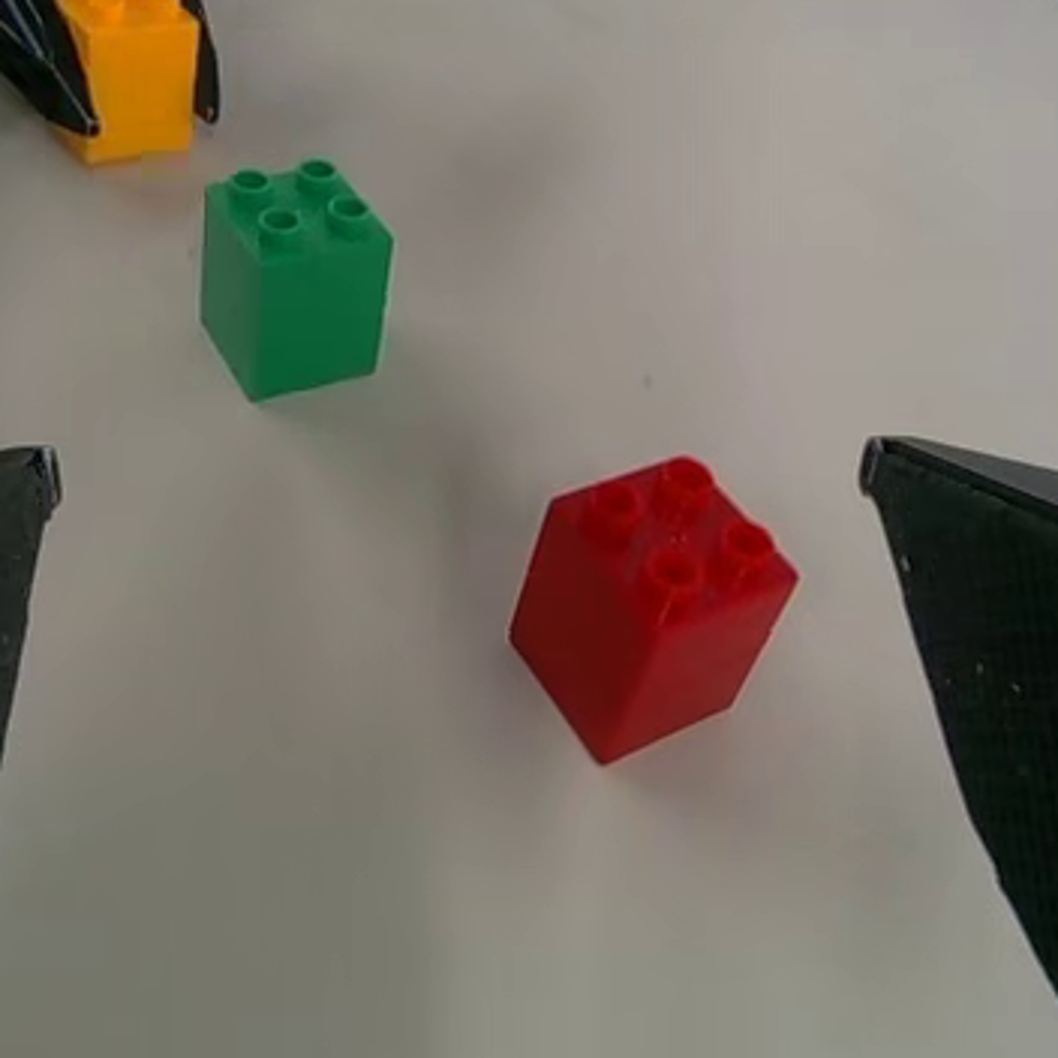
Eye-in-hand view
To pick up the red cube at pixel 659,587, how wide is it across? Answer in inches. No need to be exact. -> approx. 2 inches
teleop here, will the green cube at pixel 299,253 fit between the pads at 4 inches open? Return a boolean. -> true
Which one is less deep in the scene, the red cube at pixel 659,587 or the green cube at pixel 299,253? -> the red cube
